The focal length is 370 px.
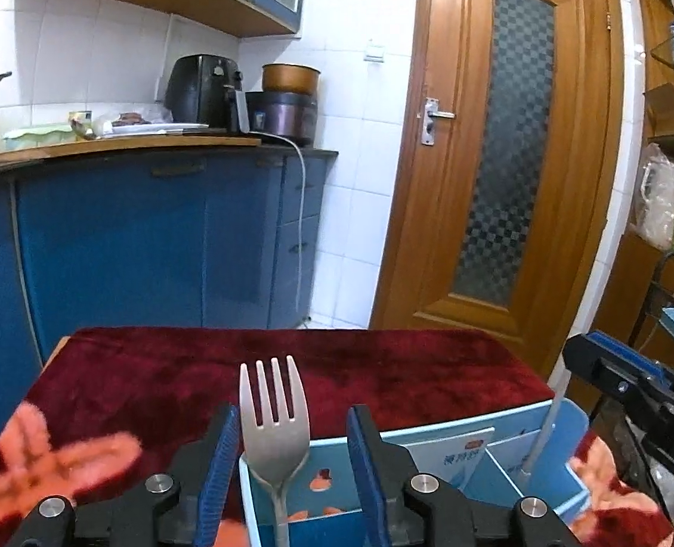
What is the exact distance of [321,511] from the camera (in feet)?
0.48

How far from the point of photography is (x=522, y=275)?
1.32 m

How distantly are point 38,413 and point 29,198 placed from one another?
0.36 m

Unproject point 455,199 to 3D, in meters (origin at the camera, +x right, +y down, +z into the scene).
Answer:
(0.441, -0.280, 1.298)

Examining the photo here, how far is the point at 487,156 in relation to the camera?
1.23 m

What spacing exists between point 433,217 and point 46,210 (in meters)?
1.21

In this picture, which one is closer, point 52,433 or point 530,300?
point 52,433

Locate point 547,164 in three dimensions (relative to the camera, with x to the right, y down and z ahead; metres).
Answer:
(0.791, -0.425, 1.179)

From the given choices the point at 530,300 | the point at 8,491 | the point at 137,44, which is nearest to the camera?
the point at 8,491

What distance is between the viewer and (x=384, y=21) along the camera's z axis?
123.6 cm

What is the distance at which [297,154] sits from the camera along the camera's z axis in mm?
1124

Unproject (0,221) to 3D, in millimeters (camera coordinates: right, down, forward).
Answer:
(-466, -94, 355)

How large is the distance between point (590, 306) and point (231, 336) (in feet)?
4.65

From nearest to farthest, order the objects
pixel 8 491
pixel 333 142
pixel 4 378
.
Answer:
pixel 8 491 < pixel 4 378 < pixel 333 142

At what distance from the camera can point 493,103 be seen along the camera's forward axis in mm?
1162

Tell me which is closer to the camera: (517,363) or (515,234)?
(517,363)

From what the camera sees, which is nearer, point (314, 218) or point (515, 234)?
point (515, 234)

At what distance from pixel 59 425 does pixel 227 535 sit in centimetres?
16.3

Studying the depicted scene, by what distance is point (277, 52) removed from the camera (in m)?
1.42

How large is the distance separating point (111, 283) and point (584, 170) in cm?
153.0

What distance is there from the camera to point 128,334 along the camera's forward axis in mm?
349

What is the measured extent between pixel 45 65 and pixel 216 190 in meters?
0.67

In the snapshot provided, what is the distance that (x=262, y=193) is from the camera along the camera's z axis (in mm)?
1062
